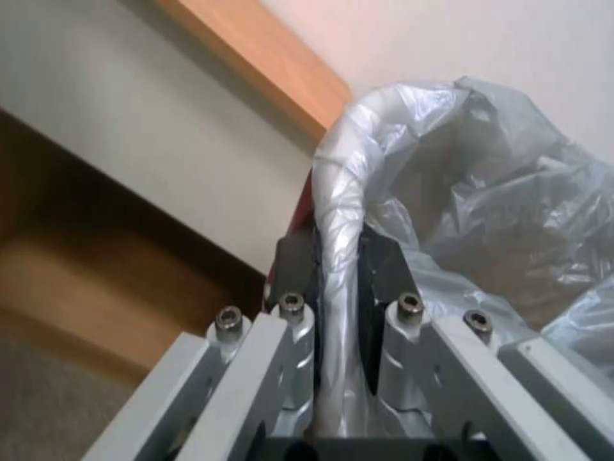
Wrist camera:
The camera sees the spot at (x=87, y=381) at a depth of 47 cm.
From the camera's viewpoint, the closer of the spot at (x=170, y=258) and the spot at (x=117, y=31) is the spot at (x=117, y=31).
In camera coordinates, the spot at (x=93, y=380) has a depth of 47 cm.
